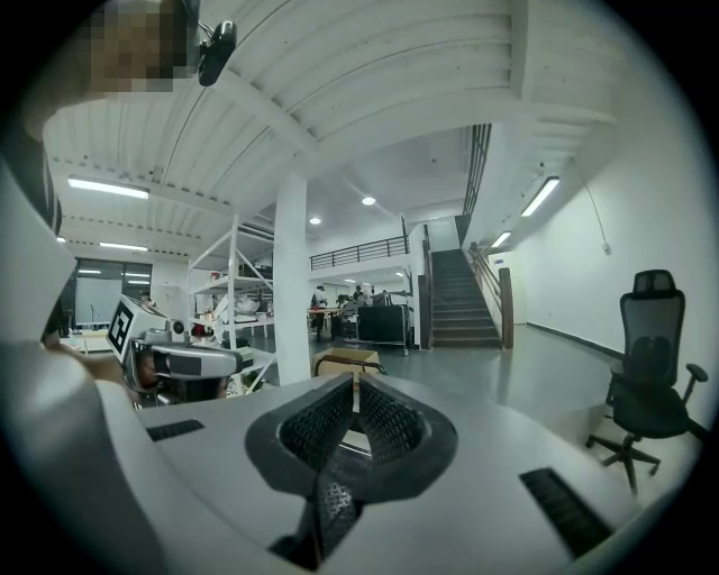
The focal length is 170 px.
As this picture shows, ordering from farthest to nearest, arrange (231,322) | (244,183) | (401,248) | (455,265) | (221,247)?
(401,248) → (455,265) → (244,183) → (221,247) → (231,322)

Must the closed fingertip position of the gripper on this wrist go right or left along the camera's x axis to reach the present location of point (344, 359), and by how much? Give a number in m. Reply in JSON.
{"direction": "left", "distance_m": 0.059}

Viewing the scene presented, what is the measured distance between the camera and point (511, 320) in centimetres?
203.1

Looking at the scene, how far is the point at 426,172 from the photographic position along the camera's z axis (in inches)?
193.87

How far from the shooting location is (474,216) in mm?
3372

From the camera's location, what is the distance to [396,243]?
23.715ft

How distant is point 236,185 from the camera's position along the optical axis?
75.48 inches

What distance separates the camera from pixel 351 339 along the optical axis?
3.636 metres

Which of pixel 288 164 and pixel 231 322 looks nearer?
pixel 231 322

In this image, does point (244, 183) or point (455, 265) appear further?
point (455, 265)

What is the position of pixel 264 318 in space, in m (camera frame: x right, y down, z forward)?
(-0.961, 0.298, 1.662)

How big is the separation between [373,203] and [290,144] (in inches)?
220.60

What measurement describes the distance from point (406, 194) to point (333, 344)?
19.698ft

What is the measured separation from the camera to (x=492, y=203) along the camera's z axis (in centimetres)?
231.9

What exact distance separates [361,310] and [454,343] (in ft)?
5.648

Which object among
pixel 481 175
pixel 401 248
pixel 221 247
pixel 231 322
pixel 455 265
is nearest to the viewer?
pixel 231 322

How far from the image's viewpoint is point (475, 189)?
3.085m

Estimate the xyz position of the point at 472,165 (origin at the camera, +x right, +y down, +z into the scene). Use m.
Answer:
(2.483, -2.646, 2.683)

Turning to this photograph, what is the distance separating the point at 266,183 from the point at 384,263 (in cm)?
558.5

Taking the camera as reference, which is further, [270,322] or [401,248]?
[401,248]

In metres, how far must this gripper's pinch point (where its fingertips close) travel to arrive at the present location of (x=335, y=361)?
1.002

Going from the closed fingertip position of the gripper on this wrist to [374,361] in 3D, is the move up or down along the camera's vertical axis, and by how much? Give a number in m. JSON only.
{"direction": "down", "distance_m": 0.724}

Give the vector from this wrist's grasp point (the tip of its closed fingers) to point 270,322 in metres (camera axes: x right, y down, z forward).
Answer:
(-0.835, 0.271, 1.456)

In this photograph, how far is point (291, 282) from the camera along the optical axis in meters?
1.602

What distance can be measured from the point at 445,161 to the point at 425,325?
5551mm

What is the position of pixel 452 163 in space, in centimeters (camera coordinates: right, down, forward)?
(332.5, -435.9, 453.9)

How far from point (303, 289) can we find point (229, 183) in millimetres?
1944
